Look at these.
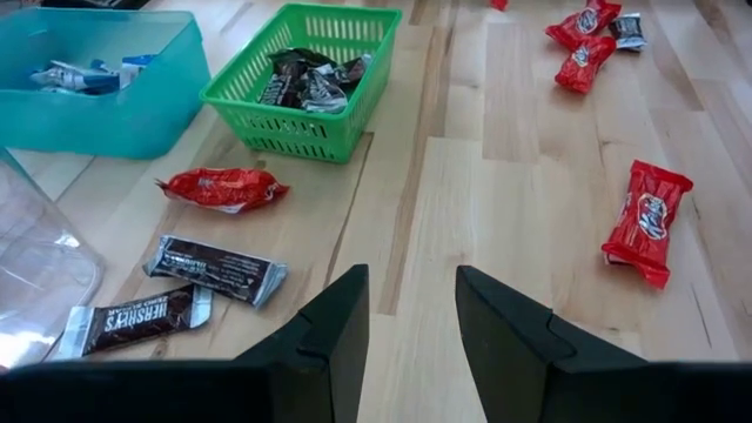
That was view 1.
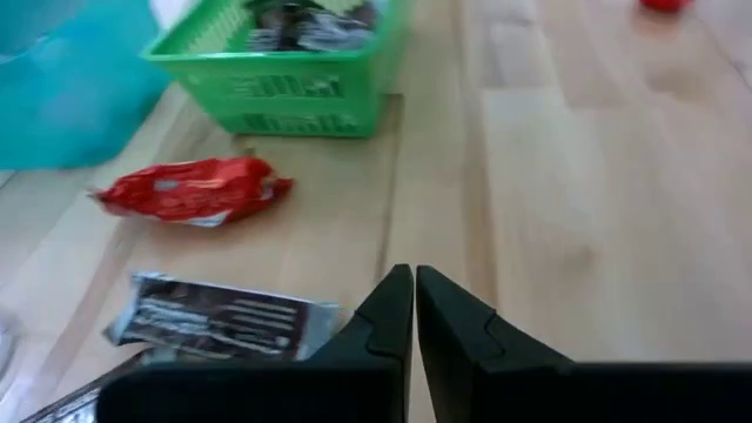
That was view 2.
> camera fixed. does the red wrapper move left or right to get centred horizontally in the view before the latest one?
left
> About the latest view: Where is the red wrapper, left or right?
left
